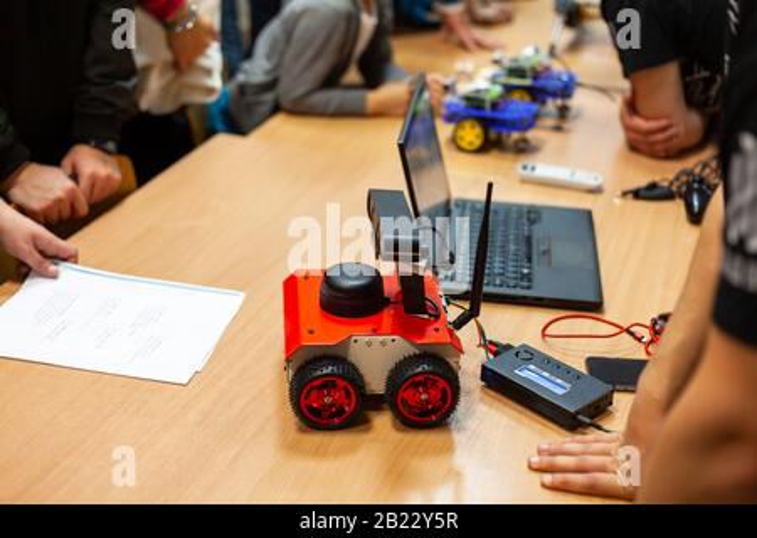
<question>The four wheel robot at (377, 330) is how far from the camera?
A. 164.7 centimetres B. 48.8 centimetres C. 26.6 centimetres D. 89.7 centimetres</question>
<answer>A</answer>
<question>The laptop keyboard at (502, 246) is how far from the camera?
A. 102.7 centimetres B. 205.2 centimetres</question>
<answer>B</answer>
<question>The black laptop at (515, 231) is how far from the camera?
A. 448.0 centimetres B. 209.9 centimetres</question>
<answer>B</answer>
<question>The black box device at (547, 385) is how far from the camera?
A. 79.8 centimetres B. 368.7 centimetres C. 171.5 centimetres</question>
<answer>C</answer>
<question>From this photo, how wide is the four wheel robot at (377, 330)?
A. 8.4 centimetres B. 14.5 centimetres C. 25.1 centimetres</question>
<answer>C</answer>
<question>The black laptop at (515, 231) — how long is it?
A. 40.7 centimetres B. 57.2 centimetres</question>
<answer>A</answer>
